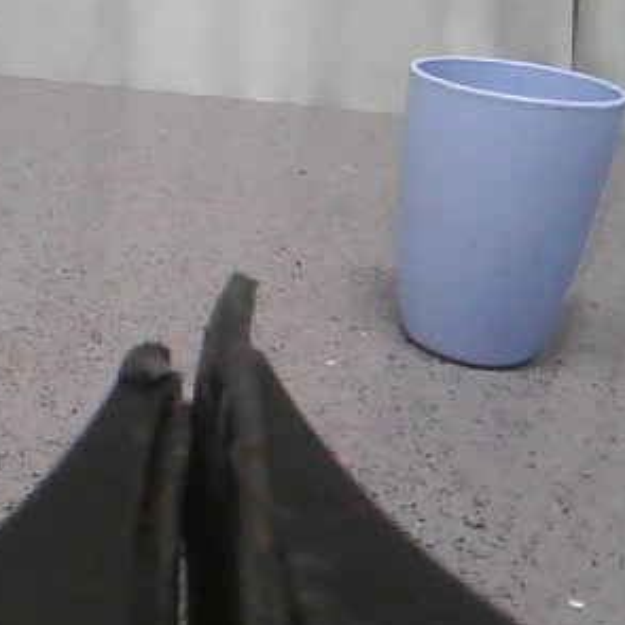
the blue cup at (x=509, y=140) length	12 cm
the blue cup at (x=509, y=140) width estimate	7 cm
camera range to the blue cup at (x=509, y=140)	35 cm
